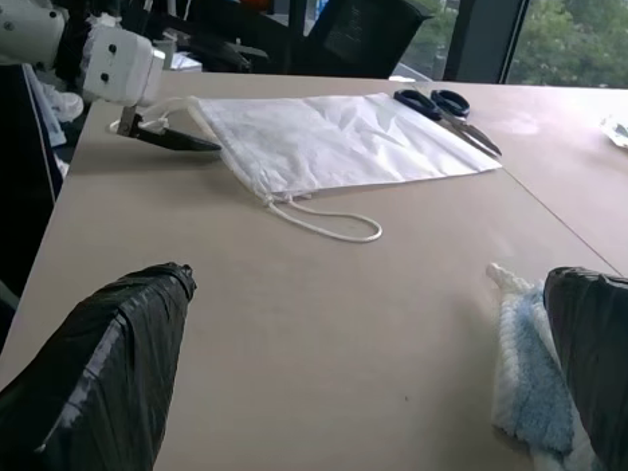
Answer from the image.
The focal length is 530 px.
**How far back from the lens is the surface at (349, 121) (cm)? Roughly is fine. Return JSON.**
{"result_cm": 57}

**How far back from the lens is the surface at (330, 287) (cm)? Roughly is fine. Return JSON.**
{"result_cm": 33}

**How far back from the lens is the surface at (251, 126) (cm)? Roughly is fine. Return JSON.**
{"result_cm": 52}

